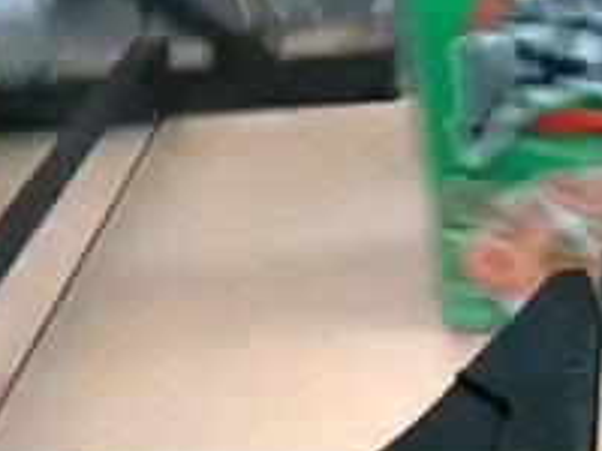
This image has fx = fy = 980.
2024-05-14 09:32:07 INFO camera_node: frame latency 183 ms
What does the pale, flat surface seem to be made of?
Wood or wood-look board
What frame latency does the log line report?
183 ms
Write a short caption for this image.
Green printed item near a black gripper
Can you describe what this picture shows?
A blurry view of a pale flat surface with dark bars along the back and left, a green item with grey and orange-red printing on the right, and part of a black gripper in the lower right corner.
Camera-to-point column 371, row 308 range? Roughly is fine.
10 in
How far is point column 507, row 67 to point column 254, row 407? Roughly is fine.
4 in
